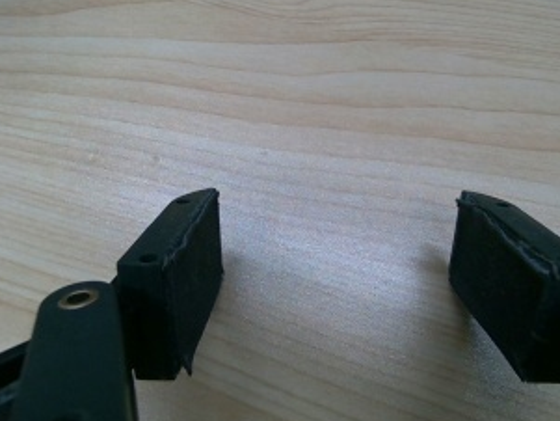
**Question:** Camera-wise, point <332, 81> or point <466, 230>, which is closer?
**Answer:** Point <466, 230>.

**Question:** Give the range difference of point <192, 15> relative to point <378, 313>. Measure in cm. A rough figure will do.
**Answer:** 6 cm.

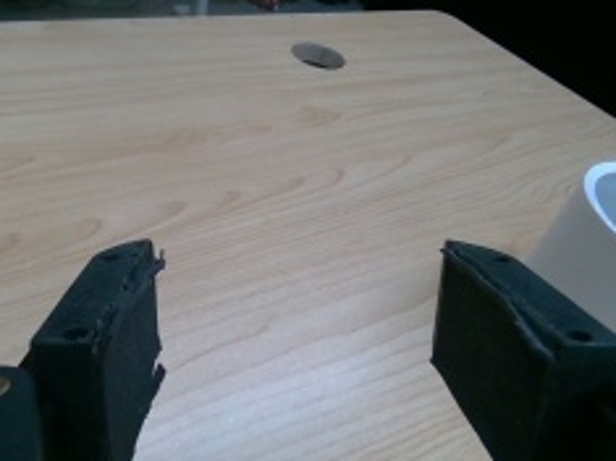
**Question:** Camera-wise, point <276, 373> or point <190, 239>, which is closer?
**Answer:** Point <276, 373>.

